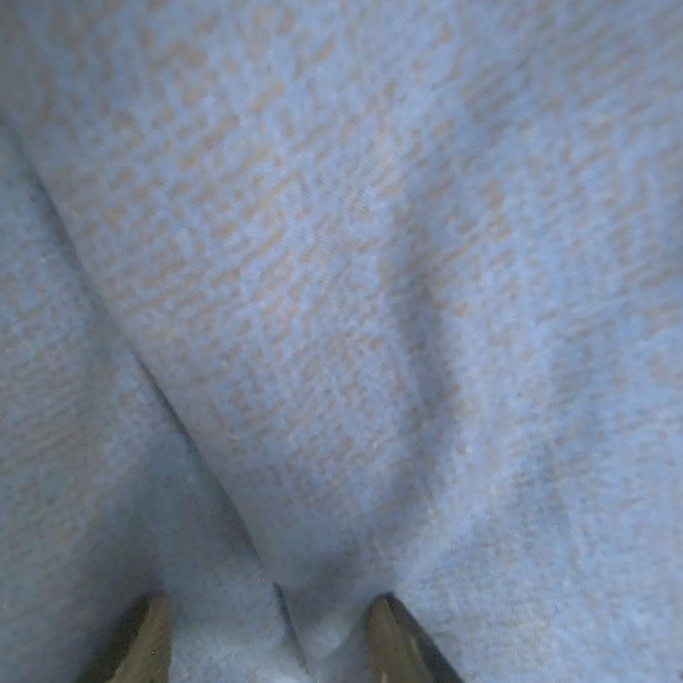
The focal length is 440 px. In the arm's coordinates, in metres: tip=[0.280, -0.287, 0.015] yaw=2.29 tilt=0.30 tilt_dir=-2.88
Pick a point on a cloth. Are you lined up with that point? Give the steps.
Cloth: pixel (251, 281)
Where the gripper would land: (279, 598)
Offset right in the image ≈ -0.006 m
Offset up in the image ≈ 0.064 m
Image right, in the arm's axes = (cos(yaw), sin(yaw)) = (cos(2.29), sin(2.29)) = (-0.659, 0.752)
Image up, in the arm's axes = (-sin(yaw), cos(yaw)) = (-0.752, -0.659)
Move = offset right × image right + offset up × image up = -0.006 × (-0.659, 0.752) + 0.064 × (-0.752, -0.659) = (-0.044, -0.047) m
Goal = tip + move = (0.280, -0.287) + (-0.044, -0.047) = (0.236, -0.334) m
Length of the move = √((-0.044)² + (-0.047)²) = 0.064 m
Lined up (within 0.02 m)? 0.064 ≥ 0.02, so no
